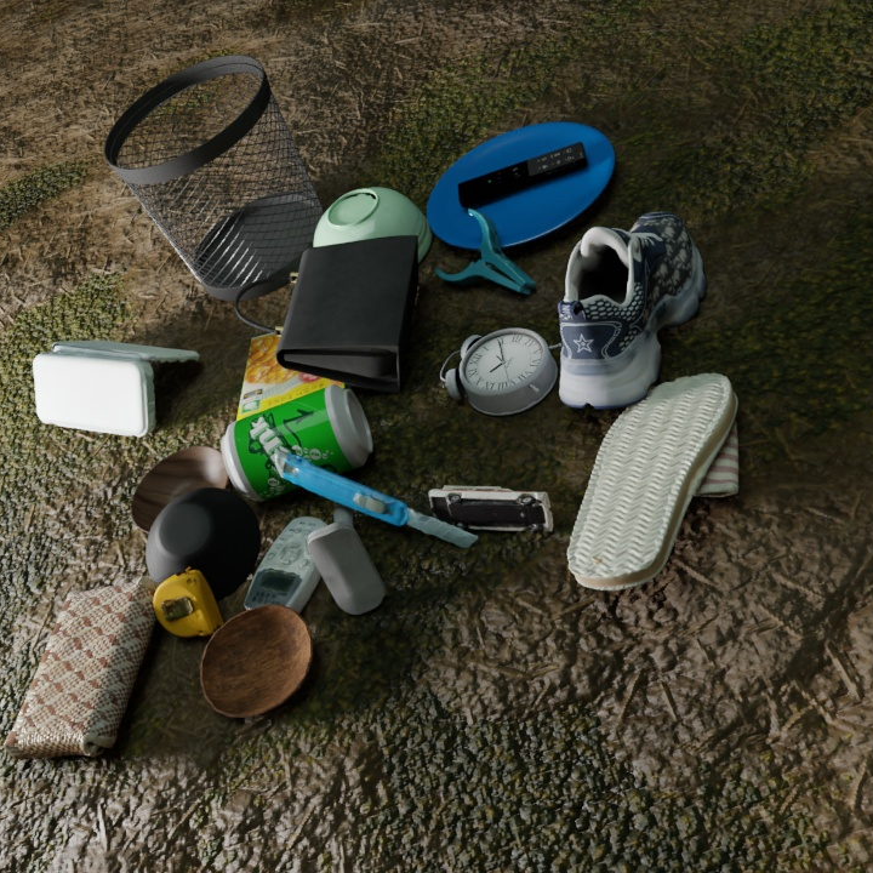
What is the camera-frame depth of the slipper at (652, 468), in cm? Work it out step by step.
Opposite edges: (704, 373), (592, 588)
Actual span parallel to the image plane: about 20.2 cm
Span in the image = sqrt((704 - 592)^2 + (588 - 373)^2) = 242 px
Focal length: about 1110 px
Depth = focal length * actual span / span in the image = 1110 * 20.2 / 242 = 92.7 cm
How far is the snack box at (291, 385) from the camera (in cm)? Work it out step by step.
Opposite edges: (236, 417), (343, 383)
Actual span parallel to the image plane: about 12.6 cm
Span in the image = sqrt((343 - 236)^2 + (417 - 383)^2) = 112 px
Depth = focal length * actual span / span in the image = 1110 * 12.6 / 112 = 124.9 cm
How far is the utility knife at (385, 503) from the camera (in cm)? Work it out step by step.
Opposite edges: (273, 460), (471, 547)
Actual span parallel to the image plane: about 20.4 cm
Span in the image = sqrt((471 - 273)^2 + (547 - 460)^2) = 216 px
Depth = focal length * actual span / span in the image = 1110 * 20.4 / 216 = 104.8 cm
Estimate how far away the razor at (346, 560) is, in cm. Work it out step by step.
Opposite edges: (334, 509), (378, 605)
Actual span parallel to the image plane: about 10.0 cm
Span in the image = sqrt((378 - 334)^2 + (605 - 509)^2) = 106 px
Depth = focal length * actual span / span in the image = 1110 * 10.0 / 106 = 104.7 cm
